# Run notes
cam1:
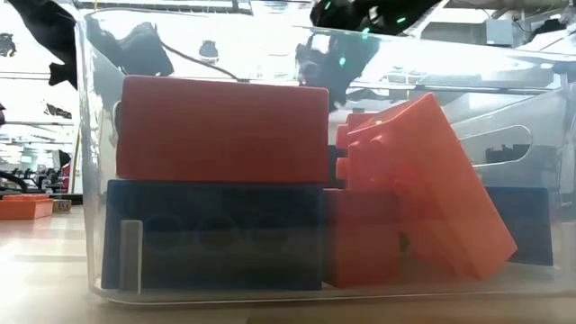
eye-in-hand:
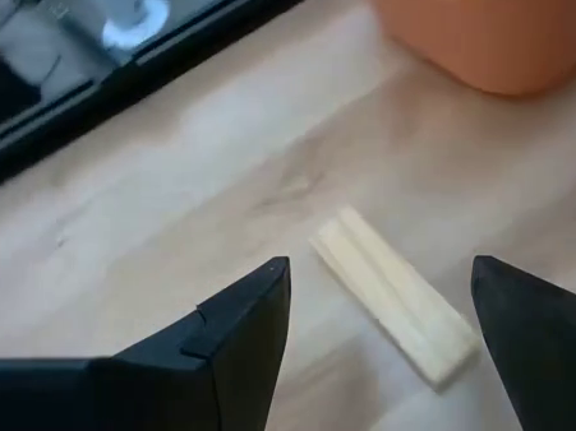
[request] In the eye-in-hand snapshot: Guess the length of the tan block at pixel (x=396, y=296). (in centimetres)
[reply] 8.0
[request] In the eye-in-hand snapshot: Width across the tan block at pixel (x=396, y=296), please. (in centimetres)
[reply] 2.5
